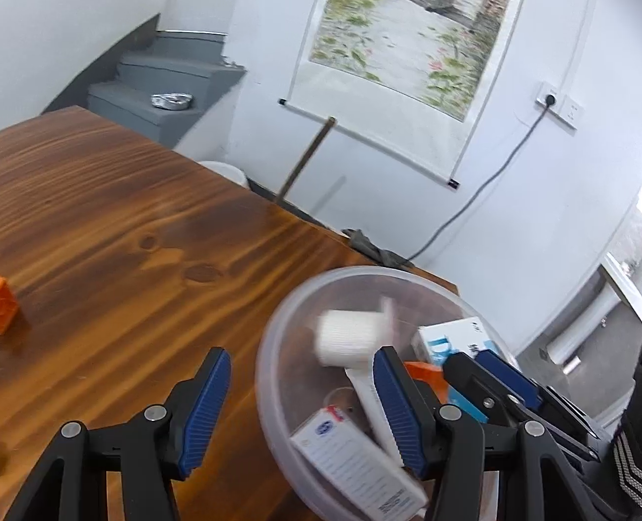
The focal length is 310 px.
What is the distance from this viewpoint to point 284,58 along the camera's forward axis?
1.07m

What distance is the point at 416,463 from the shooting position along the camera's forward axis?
6.5 centimetres

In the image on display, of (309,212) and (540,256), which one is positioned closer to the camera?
(540,256)

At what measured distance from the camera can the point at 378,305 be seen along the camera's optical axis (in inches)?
10.30

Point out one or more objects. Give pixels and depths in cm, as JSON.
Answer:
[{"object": "bowl", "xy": [272, 340], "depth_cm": 17.4}, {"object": "blurred white roll", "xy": [347, 337], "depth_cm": 19.0}]

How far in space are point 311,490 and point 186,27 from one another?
2026 millimetres

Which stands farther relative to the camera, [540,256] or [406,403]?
[540,256]

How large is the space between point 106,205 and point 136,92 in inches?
57.05

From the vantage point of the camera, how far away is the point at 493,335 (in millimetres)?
242

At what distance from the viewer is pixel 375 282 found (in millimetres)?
254

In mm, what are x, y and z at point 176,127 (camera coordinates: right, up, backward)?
(-596, 574, -1095)

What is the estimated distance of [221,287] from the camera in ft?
0.77

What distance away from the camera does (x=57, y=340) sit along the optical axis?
144 mm

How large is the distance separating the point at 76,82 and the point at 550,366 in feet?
11.15

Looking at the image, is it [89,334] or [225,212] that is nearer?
[89,334]

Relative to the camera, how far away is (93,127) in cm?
40.4

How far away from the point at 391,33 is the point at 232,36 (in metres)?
0.79

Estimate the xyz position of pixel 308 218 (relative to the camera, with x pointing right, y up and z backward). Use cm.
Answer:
(-5.4, 18.8, -136.6)
